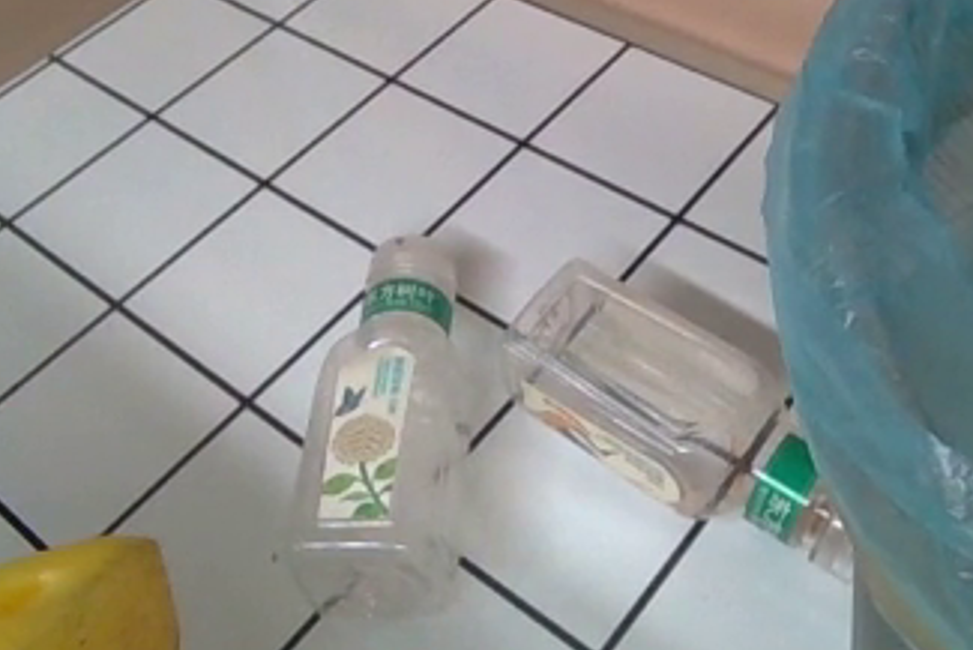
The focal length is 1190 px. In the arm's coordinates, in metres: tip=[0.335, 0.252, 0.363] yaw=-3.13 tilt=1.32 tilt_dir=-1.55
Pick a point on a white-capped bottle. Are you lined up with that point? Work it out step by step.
White-capped bottle: at (375, 504)
Where the gripper would land if it went straight down: below the picture
Gap right in the picture ≈ -0.090 m
Gap up in the picture ≈ 0.193 m
Picture right, in the arm's axes = (cos(yaw), sin(yaw)) = (cos(-3.13), sin(-3.13)) = (-1.000, -0.012)
Picture up, in the arm's axes = (-sin(yaw), cos(yaw)) = (0.012, -1.000)
Move = gap right × picture right + gap up × picture up = -0.090 × (-1.000, -0.012) + 0.193 × (0.012, -1.000) = (0.092, -0.192) m
Goal = tip + move = (0.335, 0.252) + (0.092, -0.192) = (0.427, 0.060) m
Distance to move = √(0.092² + (-0.192)²) = 0.213 m
Lined up (within 0.02 m)? 0.213 ≥ 0.02, so no
